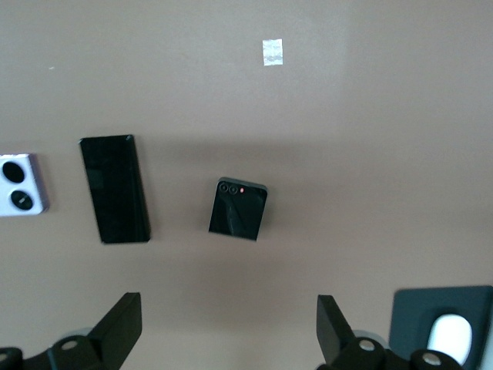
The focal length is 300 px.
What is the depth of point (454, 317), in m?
0.48
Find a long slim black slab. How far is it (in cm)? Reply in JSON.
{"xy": [114, 189], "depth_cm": 41.2}
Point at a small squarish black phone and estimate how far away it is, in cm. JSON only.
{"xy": [237, 209], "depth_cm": 42.2}
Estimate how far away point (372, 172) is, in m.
0.42
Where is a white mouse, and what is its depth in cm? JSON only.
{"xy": [449, 339], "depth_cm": 49.1}
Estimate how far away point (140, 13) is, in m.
0.36
